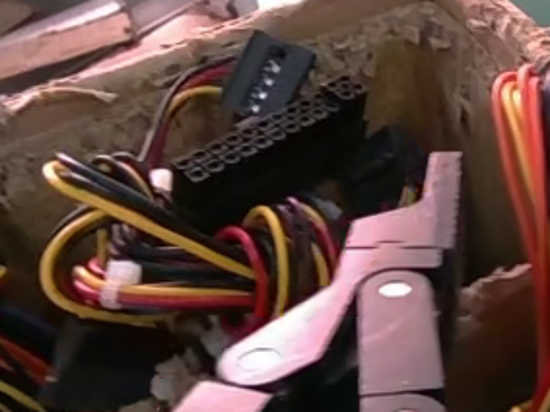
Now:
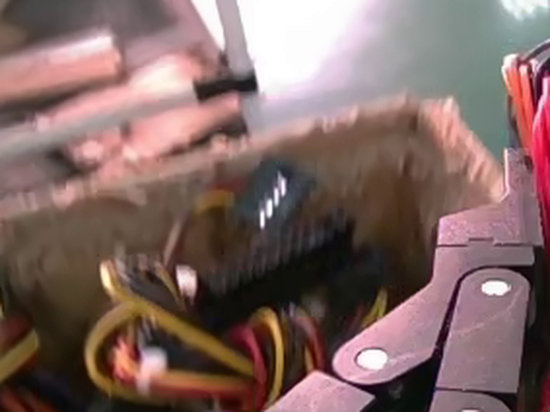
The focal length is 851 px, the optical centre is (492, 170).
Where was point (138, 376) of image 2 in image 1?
[104, 288]
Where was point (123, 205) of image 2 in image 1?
[88, 101]
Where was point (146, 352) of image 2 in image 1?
[114, 263]
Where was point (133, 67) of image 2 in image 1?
[143, 30]
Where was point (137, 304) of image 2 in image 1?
[100, 208]
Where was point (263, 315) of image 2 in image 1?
[259, 214]
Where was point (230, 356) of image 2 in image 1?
[222, 260]
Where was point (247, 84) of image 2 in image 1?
hidden
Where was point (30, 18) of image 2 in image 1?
out of view
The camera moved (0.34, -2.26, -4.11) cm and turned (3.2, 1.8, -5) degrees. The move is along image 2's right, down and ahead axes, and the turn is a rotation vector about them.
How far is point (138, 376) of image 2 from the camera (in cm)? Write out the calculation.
Same point in image 1: (104, 288)
Lens distortion: small
With the camera's turn undone = (104, 288) rotated by (-3.2, -1.8, 5) degrees = (57, 303)
Parallax in x = 57 - 138 = -81 px
Pixels from centre = 57 - 492 = -435 px
Depth = (focal length * move right - pixels from centre * move ahead) / parallax = (851 * 0.34 - (-435) * (-4.11)) / (-81) = (289.34 - 1787.85) / (-81) = -1498.51 / (-81) = 18.5 cm
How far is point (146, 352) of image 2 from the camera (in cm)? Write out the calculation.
Same point in image 1: (114, 263)
Lens distortion: small
With the camera's turn undone = (114, 263) rotated by (-3.2, -1.8, 5) degrees = (70, 278)
Parallax in x = 70 - 146 = -76 px
Pixels from centre = 70 - 492 = -422 px
Depth = (focal length * move right - pixels from centre * move ahead) / parallax = (851 * 0.34 - (-422) * (-4.11)) / (-76) = (289.34 - 1734.42) / (-76) = -1445.08 / (-76) = 19.0 cm
